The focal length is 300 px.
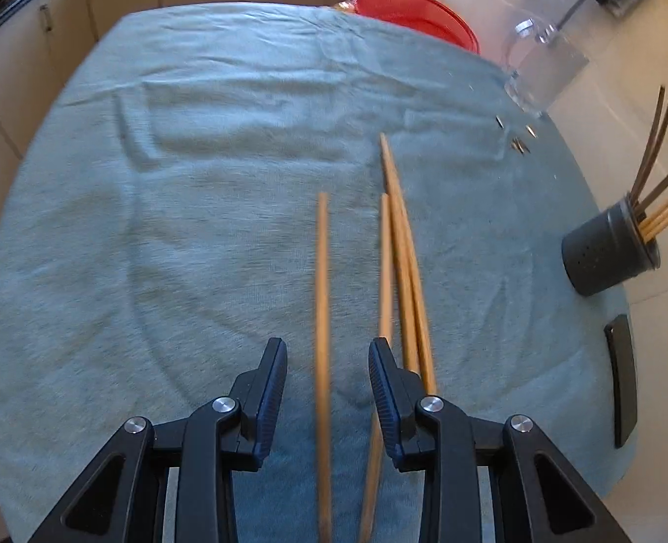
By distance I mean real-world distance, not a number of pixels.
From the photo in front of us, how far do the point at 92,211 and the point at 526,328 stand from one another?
0.333 metres

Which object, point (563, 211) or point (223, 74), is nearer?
point (223, 74)

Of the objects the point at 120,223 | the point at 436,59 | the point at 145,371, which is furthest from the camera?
the point at 436,59

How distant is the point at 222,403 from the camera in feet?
0.258

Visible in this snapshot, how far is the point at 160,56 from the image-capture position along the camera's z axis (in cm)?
21.4

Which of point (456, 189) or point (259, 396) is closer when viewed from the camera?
point (259, 396)

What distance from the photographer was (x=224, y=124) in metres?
0.199

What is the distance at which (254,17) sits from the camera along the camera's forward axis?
0.273m

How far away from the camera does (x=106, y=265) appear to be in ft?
0.473

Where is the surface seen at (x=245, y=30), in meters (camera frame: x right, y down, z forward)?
(-0.101, -0.278, 0.256)

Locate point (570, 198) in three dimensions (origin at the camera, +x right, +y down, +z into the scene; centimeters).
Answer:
(31.6, -9.6, 30.4)

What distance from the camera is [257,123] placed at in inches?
8.14

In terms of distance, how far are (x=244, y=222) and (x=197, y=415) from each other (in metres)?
0.127

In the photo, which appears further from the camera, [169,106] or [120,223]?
[169,106]

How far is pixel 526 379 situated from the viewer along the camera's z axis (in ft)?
0.627

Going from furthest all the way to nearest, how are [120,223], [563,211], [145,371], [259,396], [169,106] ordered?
[563,211] > [169,106] > [120,223] > [145,371] > [259,396]

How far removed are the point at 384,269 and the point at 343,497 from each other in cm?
14.0

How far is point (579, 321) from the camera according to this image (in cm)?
23.1

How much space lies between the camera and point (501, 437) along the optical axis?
0.064 meters

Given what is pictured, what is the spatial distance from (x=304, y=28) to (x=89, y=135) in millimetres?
273

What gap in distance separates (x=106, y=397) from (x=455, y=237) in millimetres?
256

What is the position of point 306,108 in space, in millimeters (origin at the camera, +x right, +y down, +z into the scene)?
(-23, -135, 225)

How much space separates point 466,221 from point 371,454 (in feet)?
0.606
